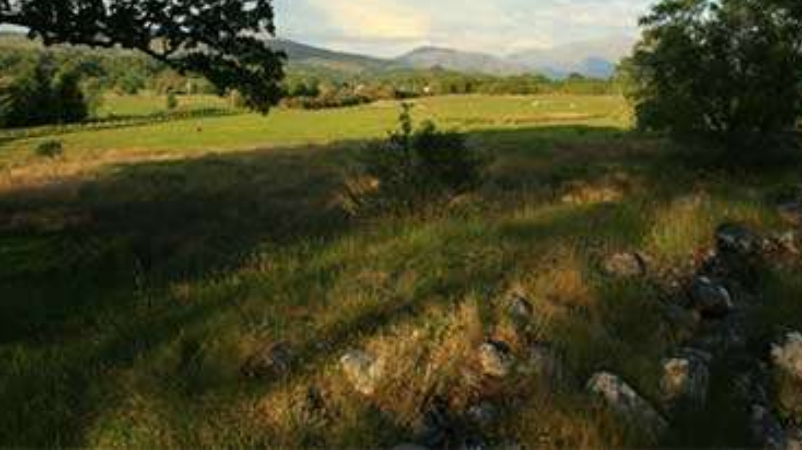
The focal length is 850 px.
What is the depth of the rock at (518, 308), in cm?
776.6
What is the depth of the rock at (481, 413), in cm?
640.2
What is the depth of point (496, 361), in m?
6.967
